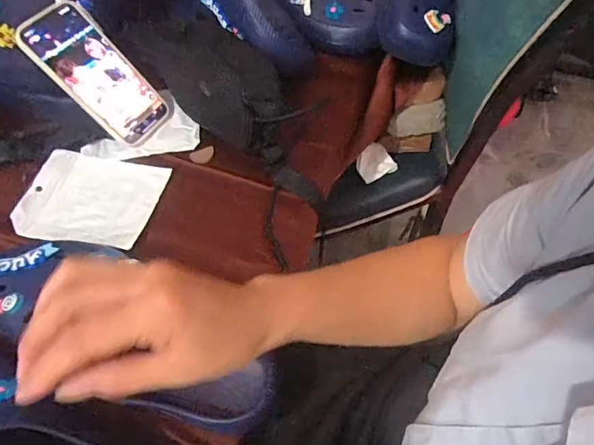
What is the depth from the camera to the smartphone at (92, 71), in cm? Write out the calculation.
Edge pixels: (36, 13), (154, 132)
Physical size parallel to the image plane ≈ 20.3 cm
Size in pixels = sqrt((154 - 36)^2 + (132 - 13)^2) = 168 px
Focal length ≈ 440 px
Distance = focal length * physical size / size in pixels = 440 * 20.3 / 168 = 53.2 cm
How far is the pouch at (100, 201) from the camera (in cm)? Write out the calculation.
Edge pixels: (12, 226), (170, 169)
Physical size parallel to the image plane ≈ 19.5 cm
Size in pixels = sqrt((170 - 12)^2 + (226 - 169)^2) = 168 px
Distance = focal length * physical size / size in pixels = 440 * 19.5 / 168 = 51.1 cm
